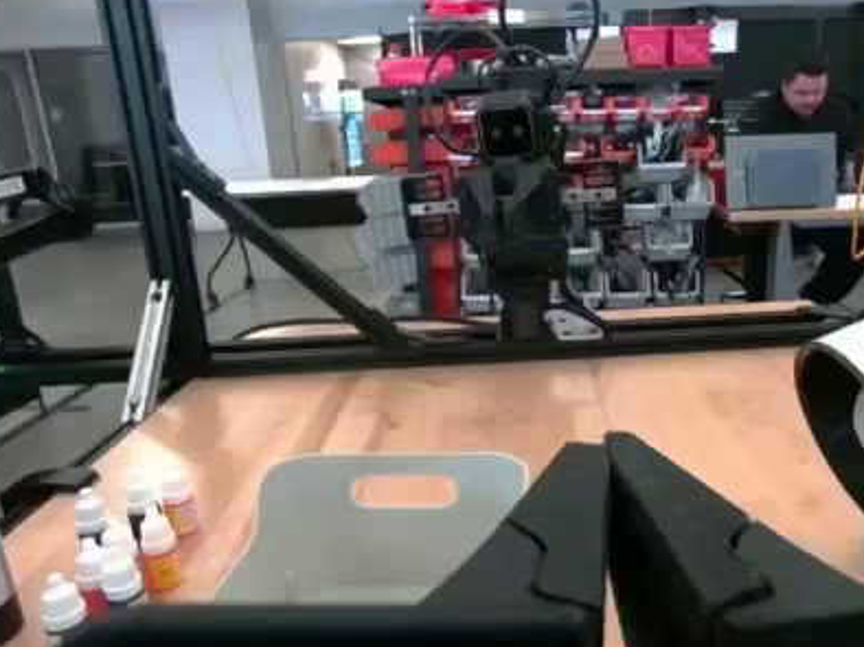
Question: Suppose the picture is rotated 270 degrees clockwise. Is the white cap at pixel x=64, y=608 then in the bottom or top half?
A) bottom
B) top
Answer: A)

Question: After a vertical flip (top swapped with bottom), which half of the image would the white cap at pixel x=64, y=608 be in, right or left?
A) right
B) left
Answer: B)

